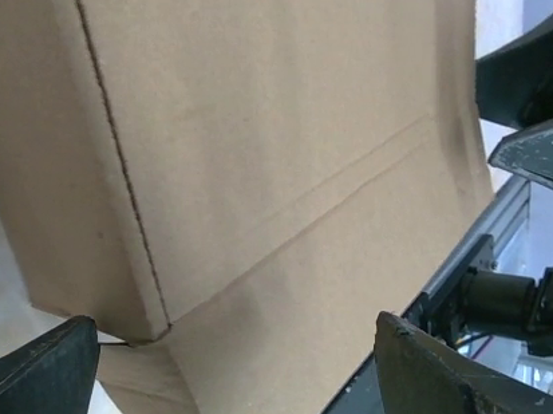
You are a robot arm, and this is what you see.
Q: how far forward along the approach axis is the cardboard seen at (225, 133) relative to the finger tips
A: 3.8 cm
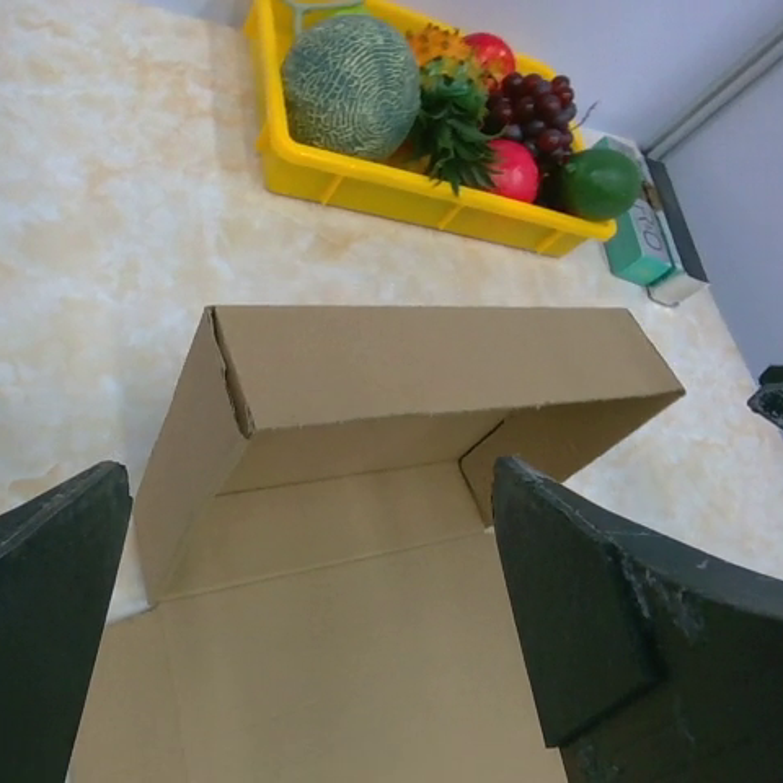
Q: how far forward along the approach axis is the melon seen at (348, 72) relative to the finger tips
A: 41.5 cm
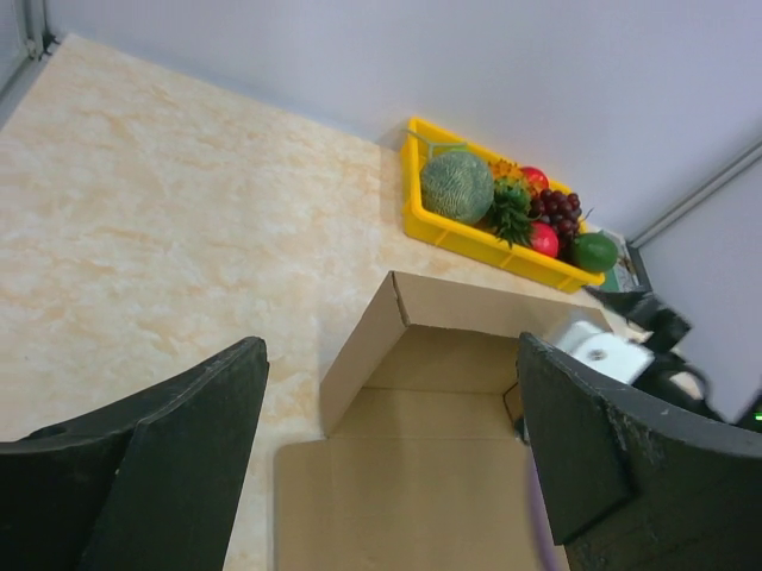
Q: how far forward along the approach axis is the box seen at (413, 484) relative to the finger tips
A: 7.3 cm
